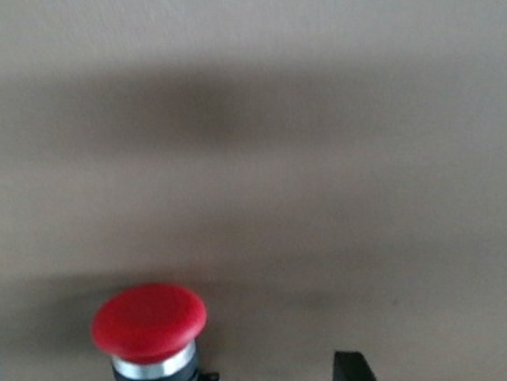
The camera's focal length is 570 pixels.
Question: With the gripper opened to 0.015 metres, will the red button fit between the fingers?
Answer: No

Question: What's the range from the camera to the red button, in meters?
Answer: About 0.190 metres

